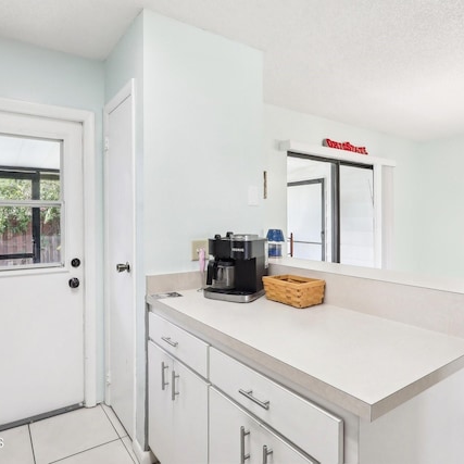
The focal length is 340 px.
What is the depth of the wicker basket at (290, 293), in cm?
161.1
